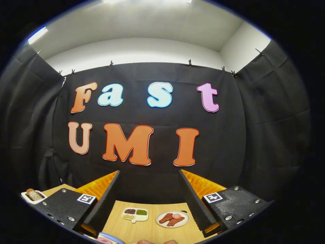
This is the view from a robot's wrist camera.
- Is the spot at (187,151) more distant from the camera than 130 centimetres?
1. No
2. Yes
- 1. No
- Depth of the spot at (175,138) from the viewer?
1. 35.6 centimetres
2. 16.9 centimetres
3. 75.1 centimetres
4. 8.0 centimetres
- 3. 75.1 centimetres
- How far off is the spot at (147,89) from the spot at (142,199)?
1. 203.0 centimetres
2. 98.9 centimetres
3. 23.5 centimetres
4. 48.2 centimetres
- 2. 98.9 centimetres
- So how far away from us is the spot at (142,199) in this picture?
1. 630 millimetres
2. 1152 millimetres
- 1. 630 millimetres
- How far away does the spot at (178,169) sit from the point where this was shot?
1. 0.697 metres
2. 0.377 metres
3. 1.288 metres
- 1. 0.697 metres
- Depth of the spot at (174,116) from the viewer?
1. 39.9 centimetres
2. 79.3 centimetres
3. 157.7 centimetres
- 2. 79.3 centimetres
